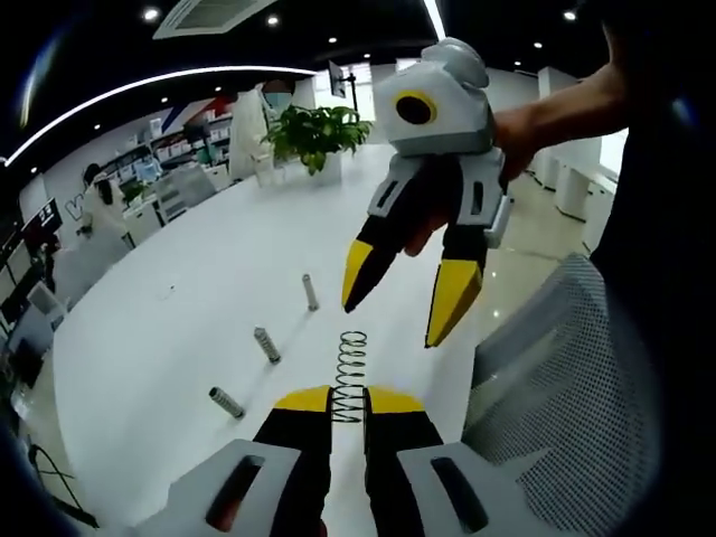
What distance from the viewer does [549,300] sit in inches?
6.58

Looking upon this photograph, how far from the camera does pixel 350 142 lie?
765 mm

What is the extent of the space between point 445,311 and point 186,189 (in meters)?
2.843

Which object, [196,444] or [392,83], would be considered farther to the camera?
[196,444]

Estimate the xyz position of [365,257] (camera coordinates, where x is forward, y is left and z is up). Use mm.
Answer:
(159, -9, 15)

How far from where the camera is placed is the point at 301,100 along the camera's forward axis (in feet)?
15.207

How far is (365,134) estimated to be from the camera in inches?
30.83

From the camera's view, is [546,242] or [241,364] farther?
[546,242]

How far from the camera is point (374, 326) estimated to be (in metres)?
0.308

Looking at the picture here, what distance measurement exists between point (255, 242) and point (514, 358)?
0.557 m

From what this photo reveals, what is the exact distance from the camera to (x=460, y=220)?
12.4cm

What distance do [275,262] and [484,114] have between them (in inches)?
16.81

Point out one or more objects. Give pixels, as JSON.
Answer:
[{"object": "spring", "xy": [352, 375]}]

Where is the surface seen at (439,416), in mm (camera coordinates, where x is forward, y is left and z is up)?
(202, -89, -140)

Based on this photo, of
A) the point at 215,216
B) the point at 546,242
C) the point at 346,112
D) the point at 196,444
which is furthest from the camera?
the point at 546,242

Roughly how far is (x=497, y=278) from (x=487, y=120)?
1846 millimetres

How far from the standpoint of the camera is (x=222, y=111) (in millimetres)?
3985

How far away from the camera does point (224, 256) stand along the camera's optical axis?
0.502 m
